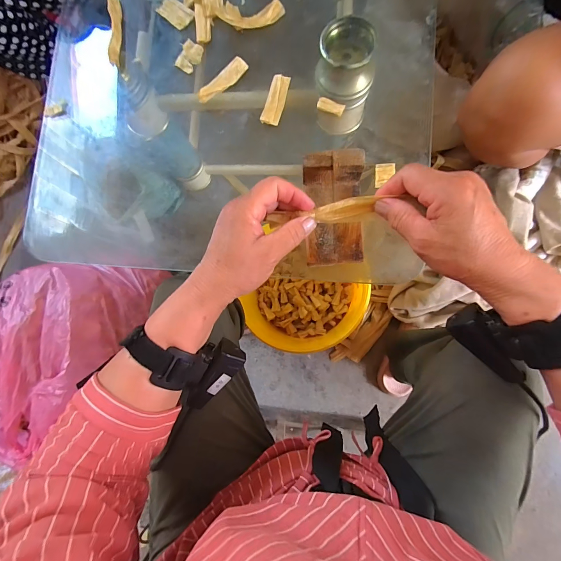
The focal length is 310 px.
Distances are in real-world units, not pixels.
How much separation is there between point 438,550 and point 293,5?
0.593 m

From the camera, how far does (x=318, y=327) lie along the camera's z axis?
719mm

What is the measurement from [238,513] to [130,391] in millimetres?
137

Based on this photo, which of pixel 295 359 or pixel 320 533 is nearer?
pixel 320 533

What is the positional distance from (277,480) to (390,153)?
0.717m

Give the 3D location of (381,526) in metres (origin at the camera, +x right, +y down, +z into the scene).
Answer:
(0.082, 0.202, 0.247)

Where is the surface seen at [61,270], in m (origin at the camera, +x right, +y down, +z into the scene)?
(-0.482, -0.020, 0.669)

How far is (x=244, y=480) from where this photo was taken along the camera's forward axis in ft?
1.152

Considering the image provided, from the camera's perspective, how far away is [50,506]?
0.204 meters

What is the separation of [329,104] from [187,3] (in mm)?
241

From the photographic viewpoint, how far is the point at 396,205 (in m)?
0.260

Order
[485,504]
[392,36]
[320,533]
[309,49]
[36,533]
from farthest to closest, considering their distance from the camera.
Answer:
[392,36]
[309,49]
[485,504]
[320,533]
[36,533]

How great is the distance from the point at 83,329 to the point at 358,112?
2.109 ft

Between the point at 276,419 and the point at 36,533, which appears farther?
the point at 276,419

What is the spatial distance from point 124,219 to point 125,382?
1.558ft

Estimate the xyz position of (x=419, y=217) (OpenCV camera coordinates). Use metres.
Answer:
(0.110, -0.049, 0.245)

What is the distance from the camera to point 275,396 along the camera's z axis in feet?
2.537

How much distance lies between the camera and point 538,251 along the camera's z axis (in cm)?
66.0

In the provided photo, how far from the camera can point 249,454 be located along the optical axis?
0.371 meters

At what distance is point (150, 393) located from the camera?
10.02 inches

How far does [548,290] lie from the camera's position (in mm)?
208

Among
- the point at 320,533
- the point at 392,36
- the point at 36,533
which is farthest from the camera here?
the point at 392,36

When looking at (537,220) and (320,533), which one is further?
(537,220)
